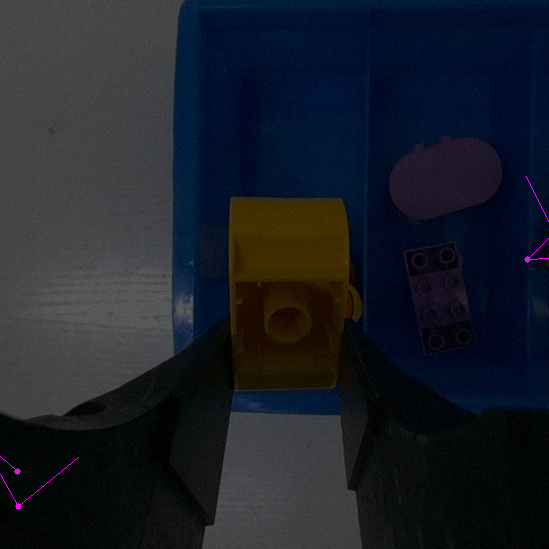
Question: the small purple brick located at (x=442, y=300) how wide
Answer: roughly 3.2 centimetres

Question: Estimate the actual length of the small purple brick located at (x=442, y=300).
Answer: roughly 6.2 centimetres

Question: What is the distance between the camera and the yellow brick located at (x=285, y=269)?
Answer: roughly 12.1 centimetres

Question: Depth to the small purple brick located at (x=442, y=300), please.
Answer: roughly 26.4 centimetres

